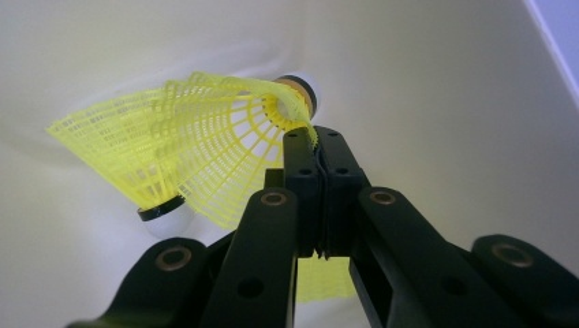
Looking through the camera, pixel (505, 220) is about twenty-two centimetres away.
Pixel (408, 183) is at a depth of twenty-two centimetres.
The distance from the camera to pixel (346, 66) is twenty-two centimetres.
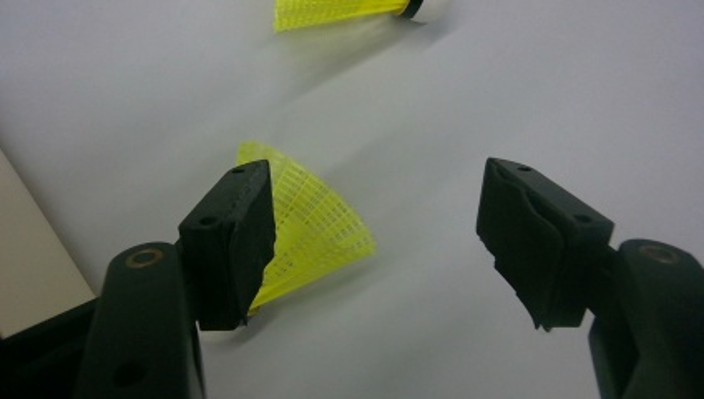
Looking through the camera, pixel (83, 185) is about seventeen centimetres away.
Pixel (308, 29) is at a depth of eighteen centimetres.
The distance from the camera to pixel (229, 303) is eight centimetres.
